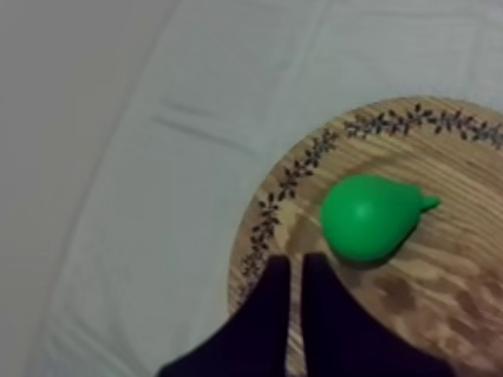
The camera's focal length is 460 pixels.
Planning a pinch grasp on the pear: how wide is it?
A: 1.7 inches B: 4.4 inches C: 2.8 inches D: 1.1 inches
C: 2.8 inches
Say the depth of the wooden board.
A: 23.7 inches B: 13.3 inches
B: 13.3 inches
